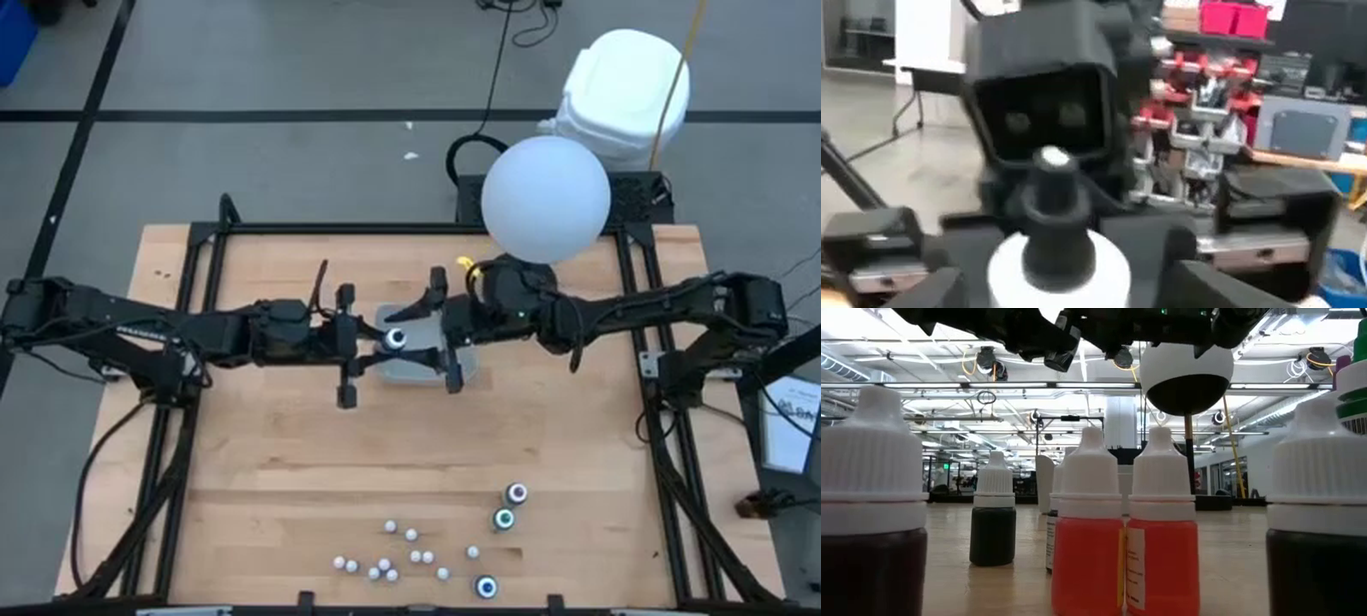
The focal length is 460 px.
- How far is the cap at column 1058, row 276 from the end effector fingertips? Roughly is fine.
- Approx. 17 mm
